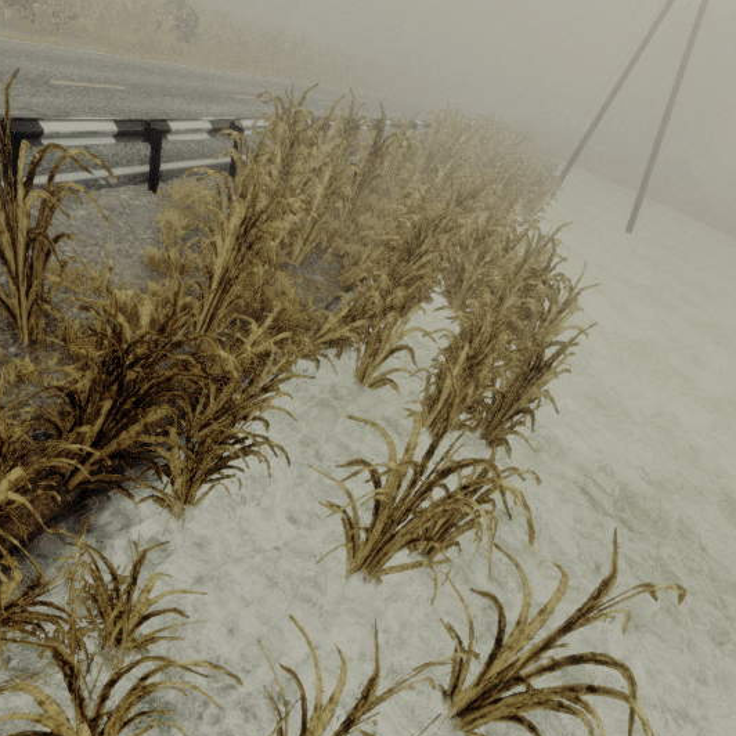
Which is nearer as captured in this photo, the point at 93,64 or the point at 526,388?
the point at 526,388

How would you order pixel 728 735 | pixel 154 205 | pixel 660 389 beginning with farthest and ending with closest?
1. pixel 660 389
2. pixel 154 205
3. pixel 728 735

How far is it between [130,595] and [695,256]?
3043cm

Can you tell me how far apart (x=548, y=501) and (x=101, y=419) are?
4610 mm

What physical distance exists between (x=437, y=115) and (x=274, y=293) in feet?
44.5

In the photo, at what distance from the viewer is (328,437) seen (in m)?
4.60

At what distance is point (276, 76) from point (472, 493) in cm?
2509

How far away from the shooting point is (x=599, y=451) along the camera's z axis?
20.8 feet

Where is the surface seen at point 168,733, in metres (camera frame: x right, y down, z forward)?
(-1.11, 2.02, 2.45)

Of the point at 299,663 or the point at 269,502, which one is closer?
the point at 299,663

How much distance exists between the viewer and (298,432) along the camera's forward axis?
4492 millimetres

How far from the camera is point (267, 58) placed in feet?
73.8

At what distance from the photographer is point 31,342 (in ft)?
11.5

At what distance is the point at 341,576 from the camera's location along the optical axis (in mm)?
3521

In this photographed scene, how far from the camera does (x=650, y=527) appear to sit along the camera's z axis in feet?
17.9

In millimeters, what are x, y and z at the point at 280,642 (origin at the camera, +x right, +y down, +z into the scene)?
(-600, 1836, 3004)

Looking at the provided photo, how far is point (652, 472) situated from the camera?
6418 mm

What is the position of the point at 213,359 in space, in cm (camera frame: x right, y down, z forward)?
(-141, -9, 393)

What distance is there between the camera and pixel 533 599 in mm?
4053

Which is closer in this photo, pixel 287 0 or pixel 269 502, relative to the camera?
pixel 269 502

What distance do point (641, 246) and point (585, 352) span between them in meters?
16.2

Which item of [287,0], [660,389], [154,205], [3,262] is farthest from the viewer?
[287,0]
